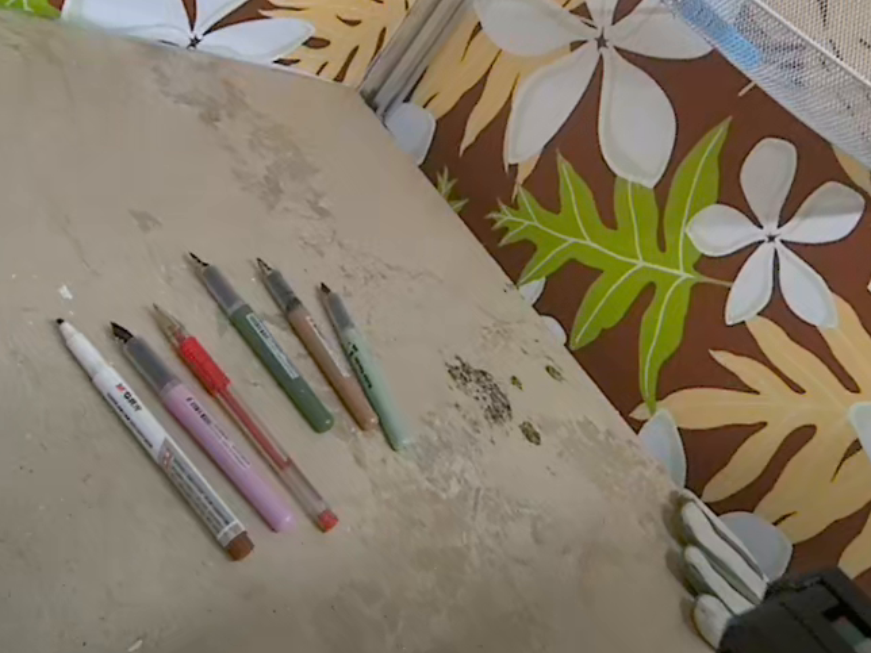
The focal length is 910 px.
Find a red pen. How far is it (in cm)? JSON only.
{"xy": [188, 346], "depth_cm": 44.6}
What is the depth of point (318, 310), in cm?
55.9
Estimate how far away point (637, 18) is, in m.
0.814
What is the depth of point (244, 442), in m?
0.436
